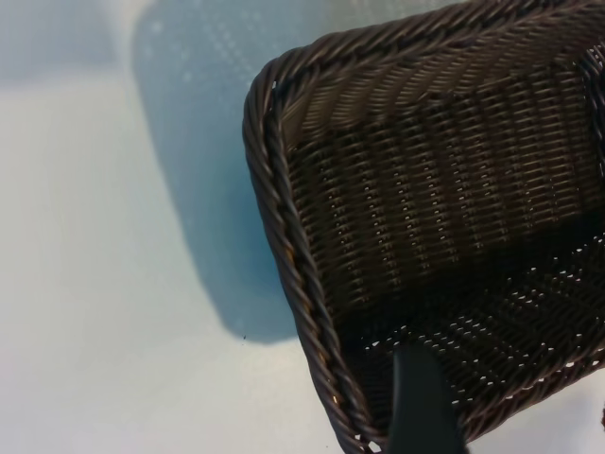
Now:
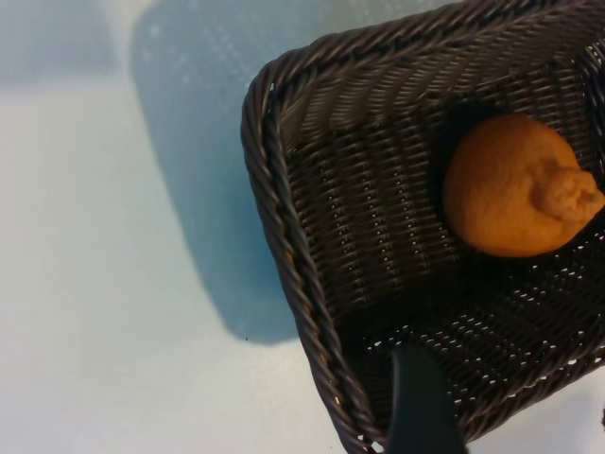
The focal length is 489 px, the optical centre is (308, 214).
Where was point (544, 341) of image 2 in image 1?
[542, 344]
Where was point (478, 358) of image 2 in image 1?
[476, 360]
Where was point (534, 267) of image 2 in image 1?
[533, 269]
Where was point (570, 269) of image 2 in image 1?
[568, 271]
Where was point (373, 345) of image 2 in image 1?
[371, 345]
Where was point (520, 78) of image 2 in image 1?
[521, 79]
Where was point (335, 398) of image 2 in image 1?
[333, 398]
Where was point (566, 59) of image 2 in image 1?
[567, 61]
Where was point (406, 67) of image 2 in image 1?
[408, 67]
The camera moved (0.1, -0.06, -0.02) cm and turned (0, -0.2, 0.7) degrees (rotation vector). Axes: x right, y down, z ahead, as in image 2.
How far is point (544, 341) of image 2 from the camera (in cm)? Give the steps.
Same point in image 1: (542, 344)
Lens distortion: small
Without the rotation = (542, 344) rotated by (0, 0.2, -0.7) degrees = (546, 341)
Parallax in x = 546 - 544 = 2 px, too small to triangulate
Depth ≈ 30.3 cm
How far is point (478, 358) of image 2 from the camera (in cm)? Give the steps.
Same point in image 1: (476, 360)
Lens distortion: small
Without the rotation = (476, 360) rotated by (0, 0.2, -0.7) degrees = (480, 358)
Parallax in x = 480 - 478 = 2 px, too small to triangulate
Depth ≈ 30.1 cm
